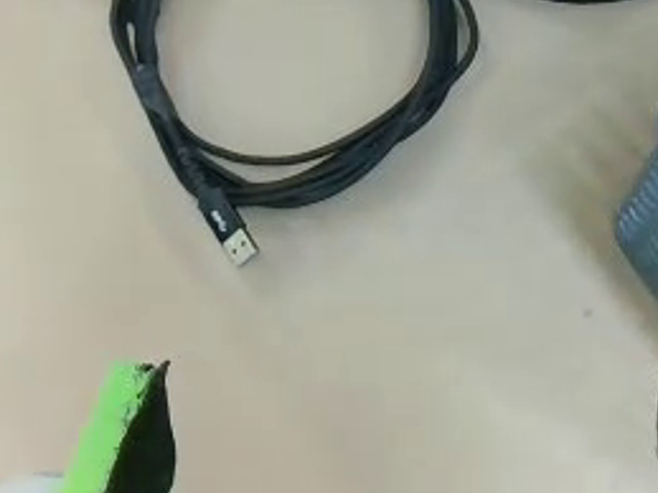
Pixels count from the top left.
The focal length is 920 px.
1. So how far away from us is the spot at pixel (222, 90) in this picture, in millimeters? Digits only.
428
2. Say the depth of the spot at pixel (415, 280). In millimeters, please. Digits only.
405
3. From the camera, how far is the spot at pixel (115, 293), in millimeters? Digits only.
413
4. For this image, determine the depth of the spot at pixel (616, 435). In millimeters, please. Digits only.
385
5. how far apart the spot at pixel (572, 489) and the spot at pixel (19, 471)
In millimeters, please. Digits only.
247
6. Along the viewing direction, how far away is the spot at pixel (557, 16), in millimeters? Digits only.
424
